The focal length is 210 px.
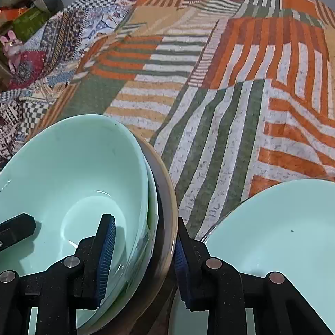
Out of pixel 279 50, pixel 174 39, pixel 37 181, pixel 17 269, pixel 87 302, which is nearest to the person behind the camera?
pixel 87 302

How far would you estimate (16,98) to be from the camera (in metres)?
0.518

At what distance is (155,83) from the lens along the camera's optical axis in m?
0.258

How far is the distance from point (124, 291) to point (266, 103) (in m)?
0.183

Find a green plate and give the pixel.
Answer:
[318,236]

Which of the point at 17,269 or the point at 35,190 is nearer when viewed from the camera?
the point at 17,269

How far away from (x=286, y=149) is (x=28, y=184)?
0.700 feet

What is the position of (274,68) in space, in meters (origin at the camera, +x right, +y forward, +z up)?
(0.121, 0.196, 0.108)

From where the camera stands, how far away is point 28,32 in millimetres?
971

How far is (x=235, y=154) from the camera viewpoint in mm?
171

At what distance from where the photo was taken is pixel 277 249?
5.15 inches

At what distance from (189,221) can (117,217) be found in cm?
5.9

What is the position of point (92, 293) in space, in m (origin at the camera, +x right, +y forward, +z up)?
(-0.024, 0.060, -0.043)

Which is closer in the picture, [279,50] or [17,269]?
[17,269]

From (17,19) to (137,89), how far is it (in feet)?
4.493

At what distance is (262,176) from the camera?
161 millimetres

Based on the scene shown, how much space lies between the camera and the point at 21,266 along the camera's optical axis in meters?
0.122

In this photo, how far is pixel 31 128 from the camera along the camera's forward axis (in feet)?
1.622
